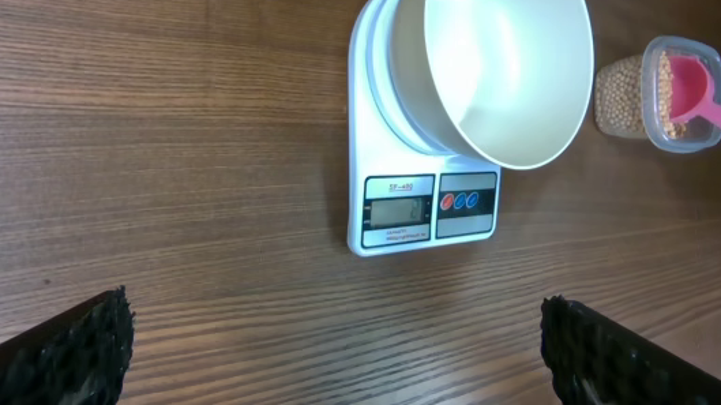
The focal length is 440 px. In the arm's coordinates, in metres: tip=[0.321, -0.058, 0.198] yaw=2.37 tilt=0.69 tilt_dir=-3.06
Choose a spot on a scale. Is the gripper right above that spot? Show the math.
Scale: at (423, 188)
Going straight down, the gripper lands at: (187, 225)
Offset right in the picture: about 0.176 m
Offset up in the picture: about 0.024 m
Picture right, in the arm's axes = (cos(yaw), sin(yaw)) = (cos(2.37), sin(2.37)) = (-0.717, 0.697)
Picture up, in the arm's axes = (-sin(yaw), cos(yaw)) = (-0.697, -0.717)
Move = offset right * picture right + offset up * picture up = 0.176 * (-0.717, 0.697) + 0.024 * (-0.697, -0.717) = (-0.143, 0.105) m
New position = tip + move = (0.321, -0.058) + (-0.143, 0.105) = (0.178, 0.047) m
Length of the move = sqrt((-0.143)^2 + 0.105^2) = 0.177 m
Lined up (within 0.02 m)? 0.177 >= 0.02, so no
